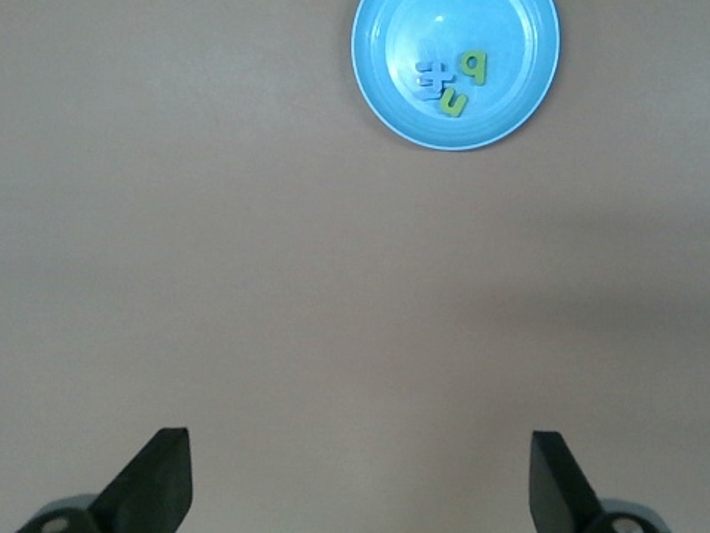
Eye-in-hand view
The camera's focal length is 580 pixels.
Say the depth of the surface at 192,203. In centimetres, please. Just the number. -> 63.8
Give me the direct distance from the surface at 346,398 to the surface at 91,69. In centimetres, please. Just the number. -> 45.0
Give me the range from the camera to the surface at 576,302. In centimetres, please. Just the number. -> 60.1
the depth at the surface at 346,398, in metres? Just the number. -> 0.663
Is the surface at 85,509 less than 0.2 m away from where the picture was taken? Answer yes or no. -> Yes.
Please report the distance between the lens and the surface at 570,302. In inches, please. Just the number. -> 23.7
